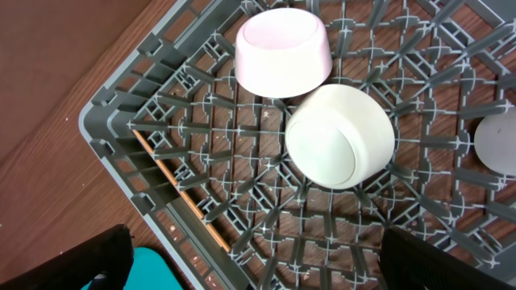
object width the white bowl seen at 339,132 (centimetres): 10.6
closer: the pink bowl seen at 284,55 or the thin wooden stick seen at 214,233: pink bowl
